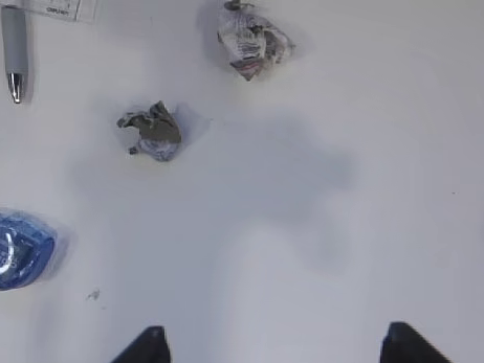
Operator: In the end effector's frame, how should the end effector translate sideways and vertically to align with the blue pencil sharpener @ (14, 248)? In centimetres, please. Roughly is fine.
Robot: Left: 14 cm; down: 5 cm
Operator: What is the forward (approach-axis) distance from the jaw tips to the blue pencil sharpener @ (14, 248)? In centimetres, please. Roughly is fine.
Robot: Roughly 16 cm
